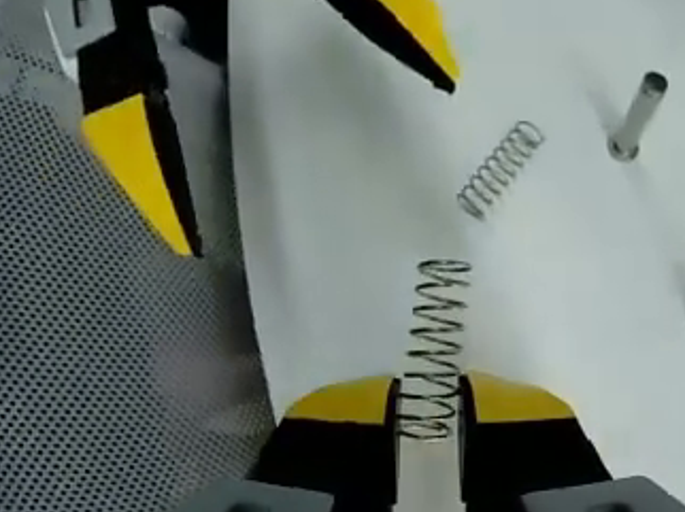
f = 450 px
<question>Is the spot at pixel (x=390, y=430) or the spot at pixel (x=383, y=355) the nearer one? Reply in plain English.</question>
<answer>In the depth comparison of the spot at pixel (x=390, y=430) and the spot at pixel (x=383, y=355), the closer one is the spot at pixel (x=390, y=430).</answer>
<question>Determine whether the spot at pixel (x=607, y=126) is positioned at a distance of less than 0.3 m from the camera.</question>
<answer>Yes.</answer>
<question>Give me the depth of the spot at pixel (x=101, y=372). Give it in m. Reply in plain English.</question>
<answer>Seen from the camera, the spot at pixel (x=101, y=372) lies at a depth of 0.191 m.</answer>
